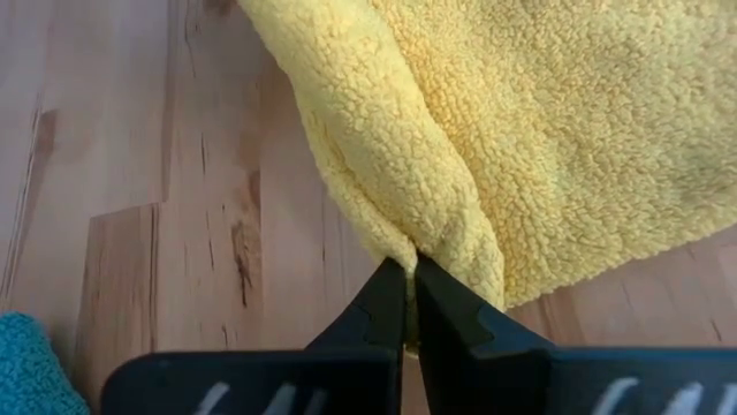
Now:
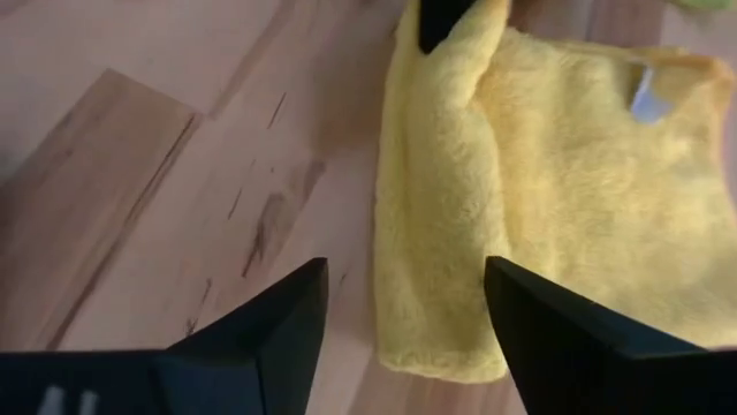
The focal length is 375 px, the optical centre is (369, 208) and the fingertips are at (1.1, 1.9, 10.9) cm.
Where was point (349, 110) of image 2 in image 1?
[254, 104]
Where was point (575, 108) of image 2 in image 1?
out of view
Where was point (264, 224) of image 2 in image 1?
[239, 254]
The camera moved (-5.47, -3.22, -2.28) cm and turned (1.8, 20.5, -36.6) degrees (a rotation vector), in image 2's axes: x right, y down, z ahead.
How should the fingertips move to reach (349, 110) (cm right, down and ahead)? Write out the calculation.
In image 1: (254, 104)
Lens distortion: small
Without the rotation = (254, 104) rotated by (-1.8, -20.5, 36.6) degrees = (197, 2)
Shift in x = 197 − 349 = -152 px
Pixels from centre = 197 − 369 = -172 px
Depth = (focal length × move right − pixels from centre × move ahead) ÷ shift = (375 × (-5.47) − (-172) × (-2.28)) ÷ (-152) = (-2051.25 − 392.16) ÷ (-152) = -2443.41 ÷ (-152) = 16.1 cm
Right of the camera = (x − centre x) × depth ÷ focal length = (349 − 369) × 16.1 ÷ 375 = -0.9 cm
Down from the camera = (y − centre y) × depth ÷ focal length = (110 − 208) × 16.1 ÷ 375 = -4.2 cm
From the fingertips = (right, down, depth) − fingertips = (-0.9, -4.2, 16.1) − (1.1, 1.9, 10.9) = (-2.0, -6.1, 5.2) cm
Between the fingers? no
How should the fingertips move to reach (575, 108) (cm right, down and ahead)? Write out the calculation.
In image 1: out of view, so can't triangulate
Depth ≈ 16.7 cm
Right of the camera = (x − centre x) × depth ÷ focal length = (575 − 369) × 16.7 ÷ 375 = 9.2 cm
Down from the camera = (y − centre y) × depth ÷ focal length = (108 − 208) × 16.7 ÷ 375 = -4.5 cm
From the fingertips = (right, down, depth) − fingertips = (9.2, -4.5, 16.7) − (1.1, 1.9, 10.9) = (8.1, -6.4, 5.8) cm
Between the fingers? no
